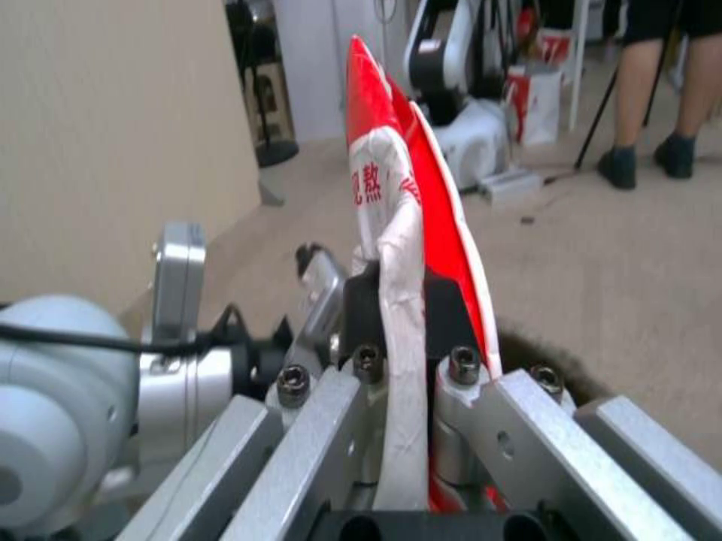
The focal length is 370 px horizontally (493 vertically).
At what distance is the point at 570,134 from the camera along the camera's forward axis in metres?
1.904

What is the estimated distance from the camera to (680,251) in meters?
1.129

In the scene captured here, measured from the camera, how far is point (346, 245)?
148.6 cm

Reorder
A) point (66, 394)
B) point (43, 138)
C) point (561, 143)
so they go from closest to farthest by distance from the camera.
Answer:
1. point (66, 394)
2. point (43, 138)
3. point (561, 143)

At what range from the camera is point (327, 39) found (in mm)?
2271

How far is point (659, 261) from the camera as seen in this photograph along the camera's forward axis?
111.3cm

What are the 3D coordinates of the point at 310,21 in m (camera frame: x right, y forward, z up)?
(-0.321, 2.258, 1.135)

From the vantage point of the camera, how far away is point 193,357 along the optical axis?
0.254m

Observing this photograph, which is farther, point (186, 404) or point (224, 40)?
point (224, 40)

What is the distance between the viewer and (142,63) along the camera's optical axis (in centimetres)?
122.9

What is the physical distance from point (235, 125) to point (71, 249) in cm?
71.6

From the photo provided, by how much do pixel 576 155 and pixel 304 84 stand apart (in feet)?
5.407

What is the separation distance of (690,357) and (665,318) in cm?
11.5

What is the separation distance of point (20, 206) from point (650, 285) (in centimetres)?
179.7

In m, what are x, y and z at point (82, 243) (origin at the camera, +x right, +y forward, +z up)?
(-0.893, 1.158, 0.054)

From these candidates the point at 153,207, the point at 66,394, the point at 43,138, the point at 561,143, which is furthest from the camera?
the point at 561,143

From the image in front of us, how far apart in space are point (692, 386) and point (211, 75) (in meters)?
1.672

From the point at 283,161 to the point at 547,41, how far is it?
1759 millimetres

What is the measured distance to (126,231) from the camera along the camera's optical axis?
1267mm

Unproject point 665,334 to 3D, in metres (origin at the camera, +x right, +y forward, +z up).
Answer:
(0.763, 0.919, -0.129)

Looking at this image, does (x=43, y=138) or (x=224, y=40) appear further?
(x=224, y=40)

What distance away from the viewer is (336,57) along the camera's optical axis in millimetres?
2301

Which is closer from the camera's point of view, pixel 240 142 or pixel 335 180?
pixel 240 142
